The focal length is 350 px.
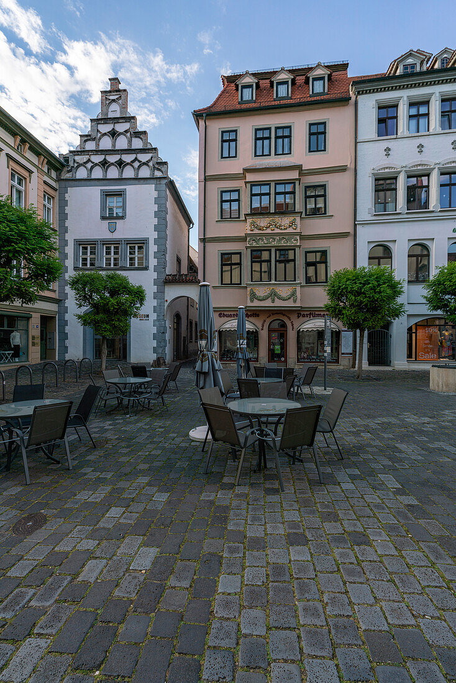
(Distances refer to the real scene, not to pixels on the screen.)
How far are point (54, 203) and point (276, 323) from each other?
16284 millimetres

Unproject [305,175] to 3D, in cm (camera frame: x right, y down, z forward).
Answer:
(473, -1009, 2148)

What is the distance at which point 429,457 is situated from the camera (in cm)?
537

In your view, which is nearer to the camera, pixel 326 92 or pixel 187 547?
pixel 187 547

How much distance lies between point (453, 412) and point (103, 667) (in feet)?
30.6

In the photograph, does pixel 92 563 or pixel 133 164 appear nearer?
pixel 92 563

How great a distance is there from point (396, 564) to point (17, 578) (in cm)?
289

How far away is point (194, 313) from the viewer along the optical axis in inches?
1336

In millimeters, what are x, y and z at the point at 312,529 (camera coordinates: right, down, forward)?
(790, 1758, 3299)

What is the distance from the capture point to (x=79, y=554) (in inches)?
114

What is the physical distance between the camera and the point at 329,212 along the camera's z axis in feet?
70.0

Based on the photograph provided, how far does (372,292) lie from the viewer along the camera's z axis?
51.6ft

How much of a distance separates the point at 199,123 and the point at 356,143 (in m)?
9.87

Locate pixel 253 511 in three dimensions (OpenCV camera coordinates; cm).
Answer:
(26, 176, 365)

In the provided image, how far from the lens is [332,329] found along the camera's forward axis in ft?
67.9

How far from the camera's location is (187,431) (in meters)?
6.88

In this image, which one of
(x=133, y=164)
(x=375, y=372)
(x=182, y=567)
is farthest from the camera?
(x=133, y=164)

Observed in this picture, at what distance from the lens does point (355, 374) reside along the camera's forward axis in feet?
60.5

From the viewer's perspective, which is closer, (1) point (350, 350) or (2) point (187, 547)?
(2) point (187, 547)

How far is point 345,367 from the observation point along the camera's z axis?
21000 millimetres

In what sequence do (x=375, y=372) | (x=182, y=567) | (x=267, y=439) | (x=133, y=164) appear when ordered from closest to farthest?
(x=182, y=567) < (x=267, y=439) < (x=375, y=372) < (x=133, y=164)

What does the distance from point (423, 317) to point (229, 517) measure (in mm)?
20826

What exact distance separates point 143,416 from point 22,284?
18.2 ft
